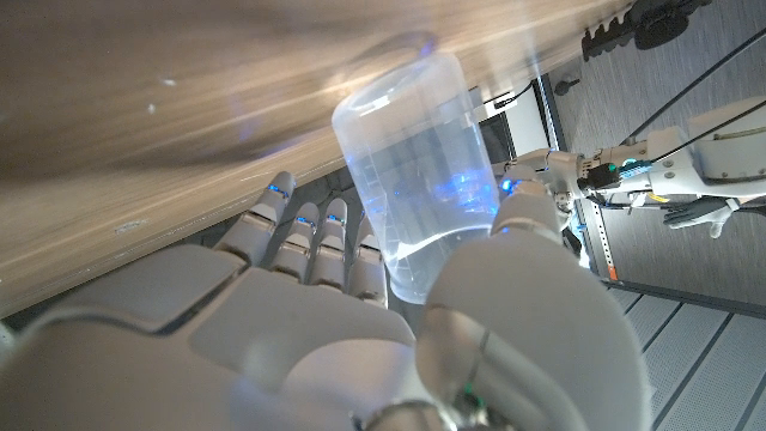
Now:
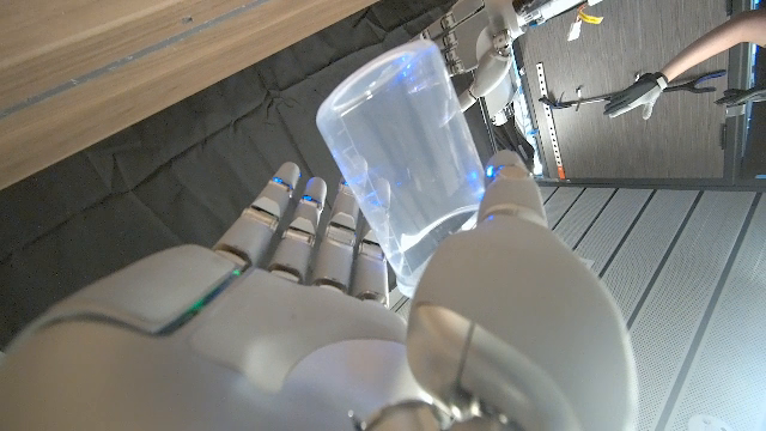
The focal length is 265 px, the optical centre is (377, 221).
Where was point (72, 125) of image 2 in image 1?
[187, 232]
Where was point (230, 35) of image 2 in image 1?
[316, 172]
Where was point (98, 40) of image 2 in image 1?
[231, 202]
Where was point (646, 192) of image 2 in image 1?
[721, 314]
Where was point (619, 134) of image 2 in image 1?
[680, 245]
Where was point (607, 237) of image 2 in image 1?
[673, 361]
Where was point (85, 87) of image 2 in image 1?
[208, 218]
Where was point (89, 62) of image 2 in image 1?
[219, 210]
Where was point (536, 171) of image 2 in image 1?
[584, 266]
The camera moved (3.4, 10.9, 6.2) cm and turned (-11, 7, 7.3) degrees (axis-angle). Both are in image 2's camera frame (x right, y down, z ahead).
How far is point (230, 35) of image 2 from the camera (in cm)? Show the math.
In image 1: (316, 172)
Lens distortion: small, but non-square pixels can throw off triangulation
Depth by eye ~ 43.1 cm
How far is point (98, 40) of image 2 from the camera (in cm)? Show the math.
In image 1: (231, 202)
Lens distortion: small, but non-square pixels can throw off triangulation
Depth by eye ~ 27.4 cm
